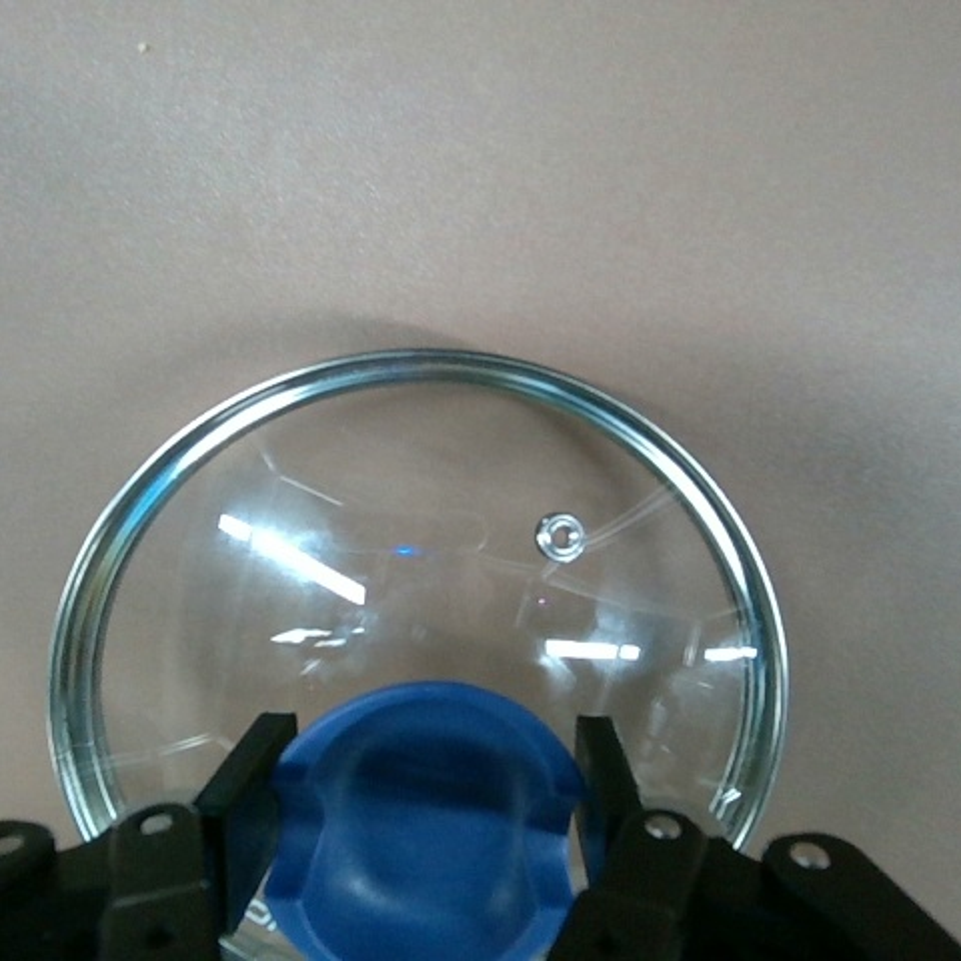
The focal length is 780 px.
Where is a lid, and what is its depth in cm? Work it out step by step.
Position in the image: (389, 519)
Endpoints: (66, 590), (772, 601)
Size in pixels = sqrt((772 - 66)^2 + (601 - 590)^2) = 706 px
Physical size ≈ 16.9 cm
Depth = focal length * physical size / size in pixels = 780 * 16.9 / 706 = 18.7 cm
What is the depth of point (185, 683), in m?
0.215
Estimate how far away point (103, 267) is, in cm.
20.0
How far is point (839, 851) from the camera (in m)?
0.106
